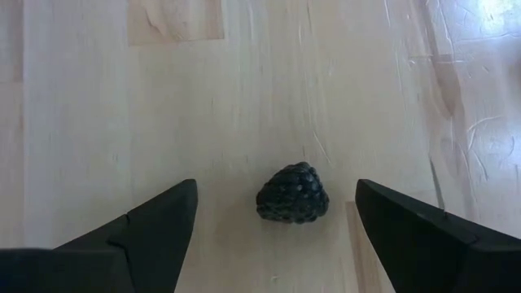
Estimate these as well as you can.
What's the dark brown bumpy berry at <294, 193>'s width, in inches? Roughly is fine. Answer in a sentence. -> The dark brown bumpy berry at <294, 193> is roughly 1 inch across.
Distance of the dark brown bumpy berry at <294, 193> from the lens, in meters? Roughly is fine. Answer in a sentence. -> In this image, the depth of the dark brown bumpy berry at <294, 193> is roughly 0.10 meters.
